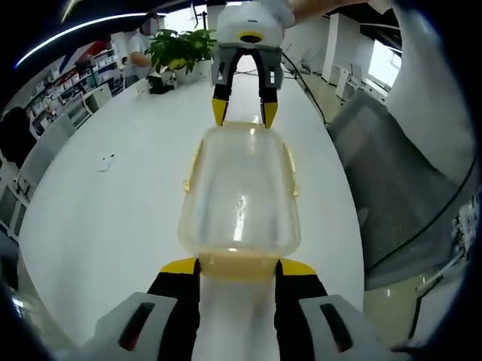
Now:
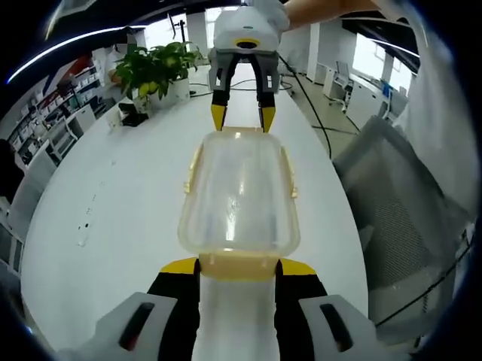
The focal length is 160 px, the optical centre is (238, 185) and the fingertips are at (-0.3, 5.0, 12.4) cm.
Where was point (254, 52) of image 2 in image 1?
[257, 47]
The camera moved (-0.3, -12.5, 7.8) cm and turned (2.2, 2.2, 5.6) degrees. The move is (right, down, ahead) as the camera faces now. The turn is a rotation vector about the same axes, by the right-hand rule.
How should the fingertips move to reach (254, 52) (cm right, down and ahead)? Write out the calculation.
Match in image 1: (257, 47)
Lens distortion: too large to triangulate
Depth ~ 15.2 cm
Right of the camera ~ 2.0 cm
Down from the camera ~ -17.4 cm
From the fingertips = (right, down, depth) - fingertips = (2.0, -17.4, 15.2) - (-0.3, 5.0, 12.4) = (2.3, -22.4, 2.8) cm
Would the fingertips close on that exact spot? no
